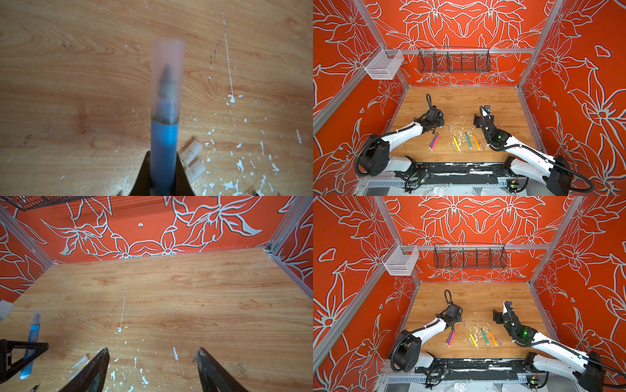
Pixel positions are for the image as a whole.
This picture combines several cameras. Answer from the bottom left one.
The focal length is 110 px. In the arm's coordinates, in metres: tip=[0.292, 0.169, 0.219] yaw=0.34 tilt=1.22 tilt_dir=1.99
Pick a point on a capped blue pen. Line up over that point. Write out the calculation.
Capped blue pen: at (32, 336)
Spot straight below the gripper: (169, 381)
Offset right in the picture ≈ -0.292 m
Offset up in the picture ≈ 0.070 m
Picture right, in the arm's axes = (cos(yaw), sin(yaw)) = (cos(0.34), sin(0.34)) = (0.943, 0.333)
Picture up, in the arm's axes = (-sin(yaw), cos(yaw)) = (-0.333, 0.943)
Move = offset right · picture right + offset up · picture up = -0.292 · (0.943, 0.333) + 0.070 · (-0.333, 0.943) = (-0.299, -0.031) m
Target = tip + move = (0.292, 0.169) + (-0.299, -0.031) = (-0.007, 0.138) m
Length of the move = √((-0.299)² + (-0.031)²) = 0.301 m
Already lined up (within 0.02 m)? 0.301 ≥ 0.02, so no
